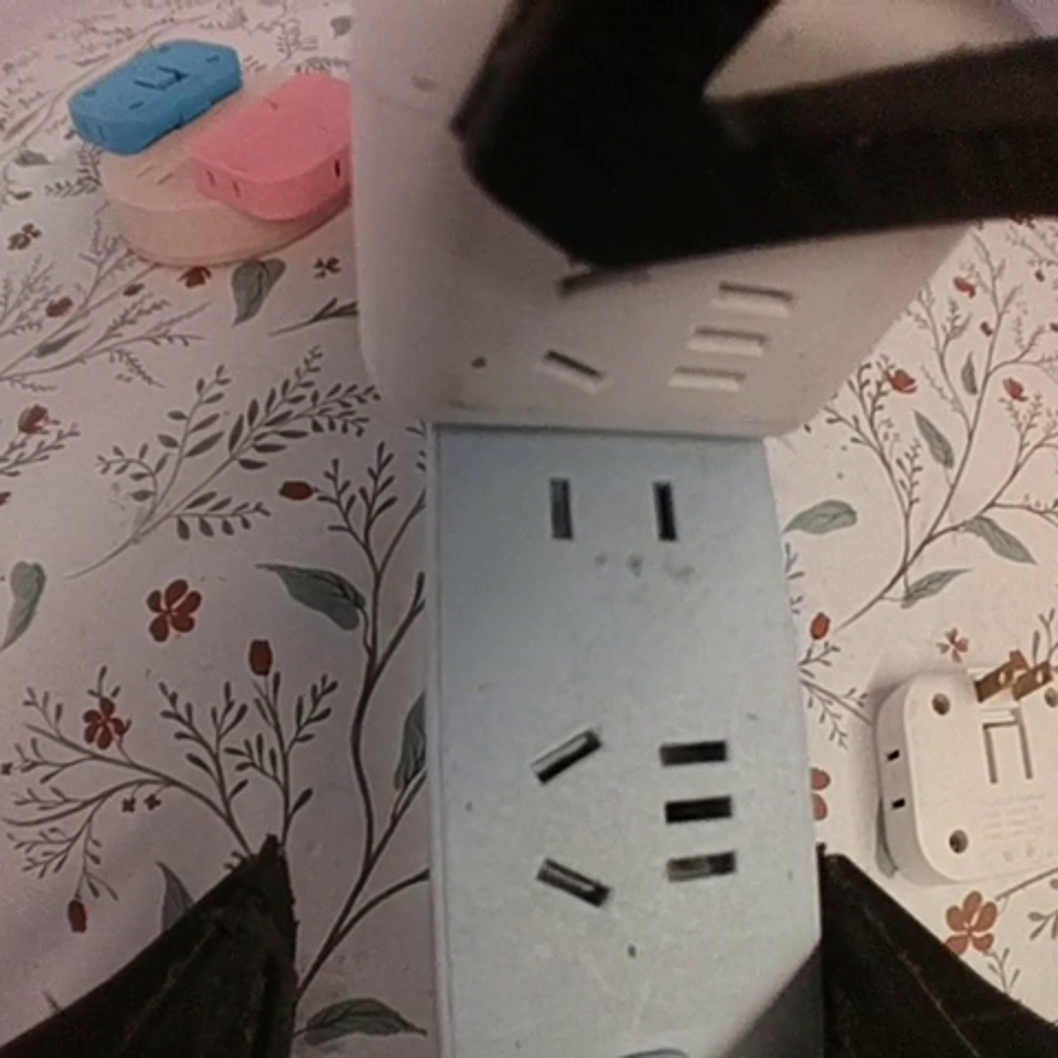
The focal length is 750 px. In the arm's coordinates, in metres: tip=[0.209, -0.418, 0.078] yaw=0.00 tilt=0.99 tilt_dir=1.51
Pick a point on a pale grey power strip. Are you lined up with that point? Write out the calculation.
Pale grey power strip: pixel (627, 909)
Spot straight below the gripper: (546, 899)
Error right in the picture ≈ 0.006 m
Error up in the picture ≈ -0.002 m
Picture right, in the arm's axes = (cos(yaw), sin(yaw)) = (cos(0.00), sin(0.00)) = (1.000, 0.000)
Picture up, in the arm's axes = (-sin(yaw), cos(yaw)) = (0.000, 1.000)
Move = error right × picture right + error up × picture up = 0.006 × (1.000, 0.000) + (-0.002) × (0.000, 1.000) = (0.006, -0.002) m
Target = tip + move = (0.209, -0.418) + (0.006, -0.002) = (0.215, -0.420) m
Length of the move = √(0.006² + (-0.002)²) = 0.006 m
Lined up (within 0.02 m)? 0.006 < 0.02, so yes
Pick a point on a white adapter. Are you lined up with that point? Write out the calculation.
White adapter: pixel (984, 792)
Spot straight below the gripper: (546, 899)
Error right in the picture ≈ 0.116 m
Error up in the picture ≈ 0.019 m
Picture right, in the arm's axes = (cos(yaw), sin(yaw)) = (cos(0.00), sin(0.00)) = (1.000, 0.000)
Picture up, in the arm's axes = (-sin(yaw), cos(yaw)) = (0.000, 1.000)
Move = error right × picture right + error up × picture up = 0.116 × (1.000, 0.000) + 0.019 × (0.000, 1.000) = (0.116, 0.019) m
Target = tip + move = (0.209, -0.418) + (0.116, 0.019) = (0.325, -0.399) m
Length of the move = √(0.116² + 0.019²) = 0.118 m
Lined up (within 0.02 m)? 0.118 ≥ 0.02, so no
